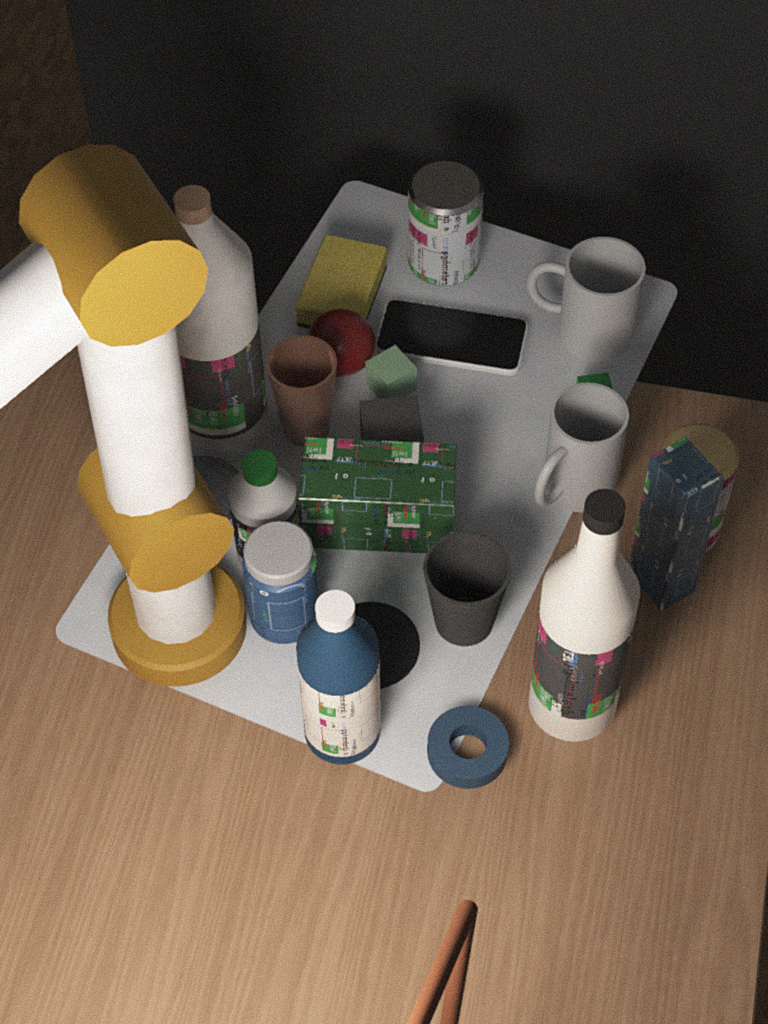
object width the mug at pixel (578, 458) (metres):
0.07
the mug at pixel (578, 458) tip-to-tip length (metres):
0.12
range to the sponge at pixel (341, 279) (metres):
1.77
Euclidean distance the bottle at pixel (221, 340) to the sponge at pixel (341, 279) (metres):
0.27
